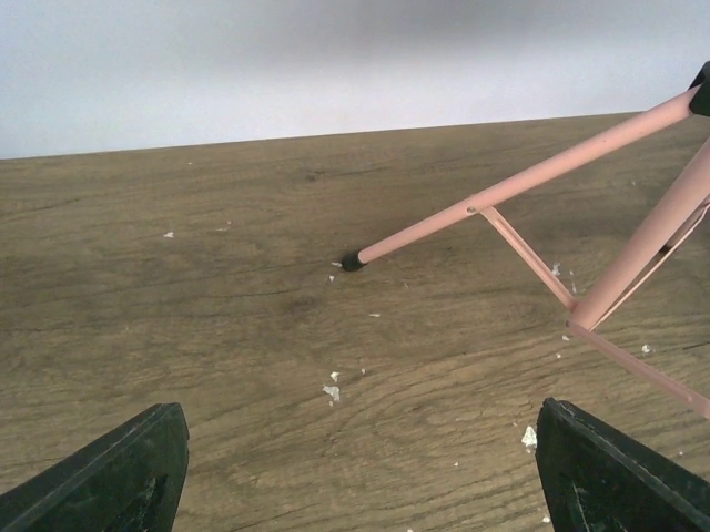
farther object (the surface at (166, 197) | the stand leg seen at (521, 183)) ... surface at (166, 197)
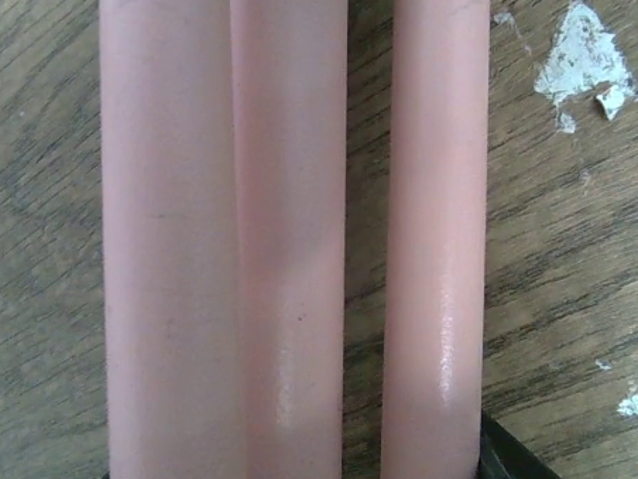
farther object (the surface at (531, 3) | the folded leg tubes seen at (292, 245)) ... surface at (531, 3)
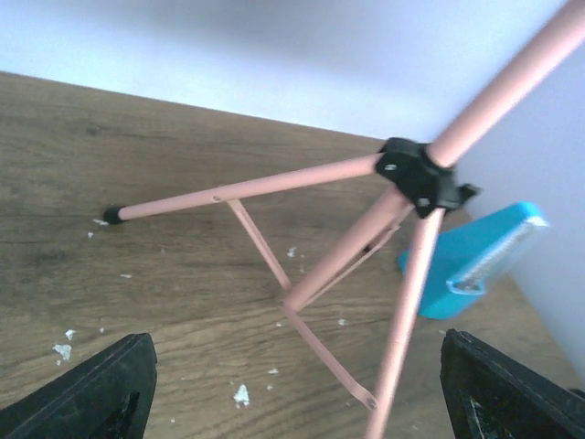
farther object (the metronome seen at (475, 261) | the hub seen at (416, 175)) ... metronome
